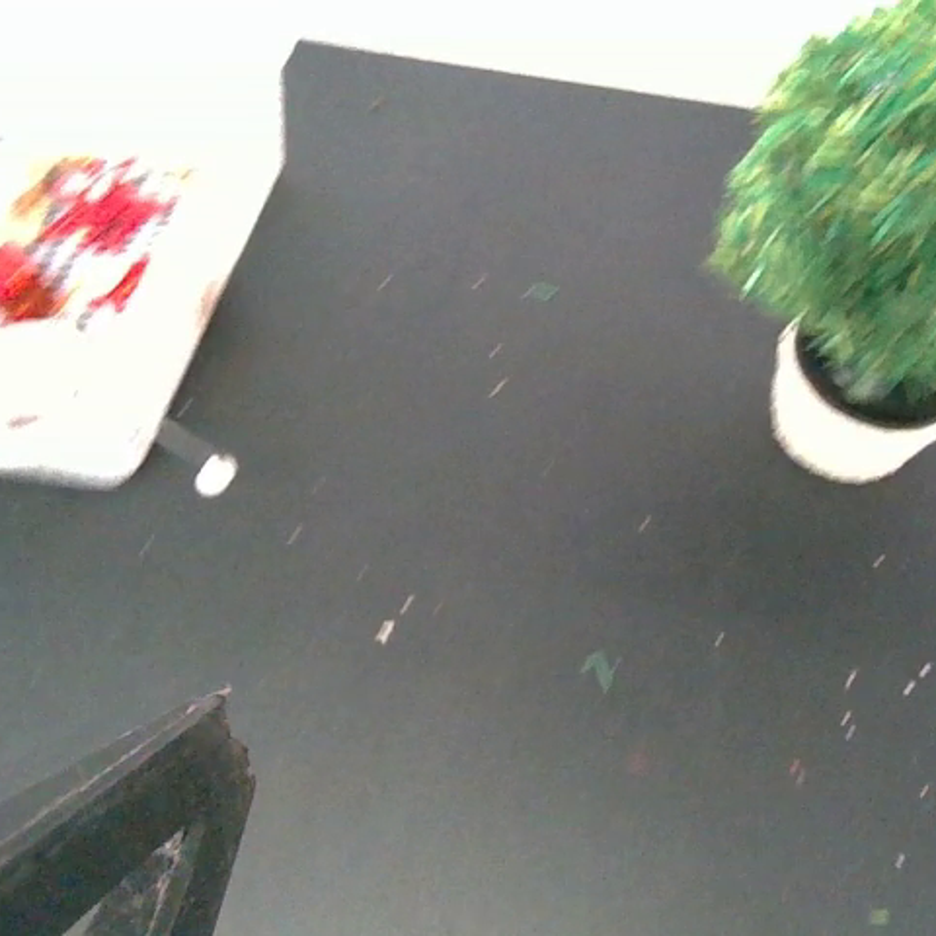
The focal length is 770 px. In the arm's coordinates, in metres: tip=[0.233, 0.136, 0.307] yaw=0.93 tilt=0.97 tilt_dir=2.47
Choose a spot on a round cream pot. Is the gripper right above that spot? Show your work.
Round cream pot: pixel (855, 433)
Spot straight below the gripper: (574, 857)
Gap right in the image ≈ 0.144 m
Gap up in the image ≈ 0.197 m
Image right, in the arm's axes = (cos(yaw), sin(yaw)) = (cos(0.93), sin(0.93)) = (0.598, 0.802)
Image up, in the arm's axes = (-sin(yaw), cos(yaw)) = (-0.802, 0.598)
Move = gap right × image right + gap up × image up = 0.144 × (0.598, 0.802) + 0.197 × (-0.802, 0.598) = (-0.072, 0.233) m
Target = tip + move = (0.233, 0.136) + (-0.072, 0.233) = (0.161, 0.369) m
Distance to move = √((-0.072)² + 0.233²) = 0.244 m
Lined up (within 0.02 m)? 0.244 ≥ 0.02, so no
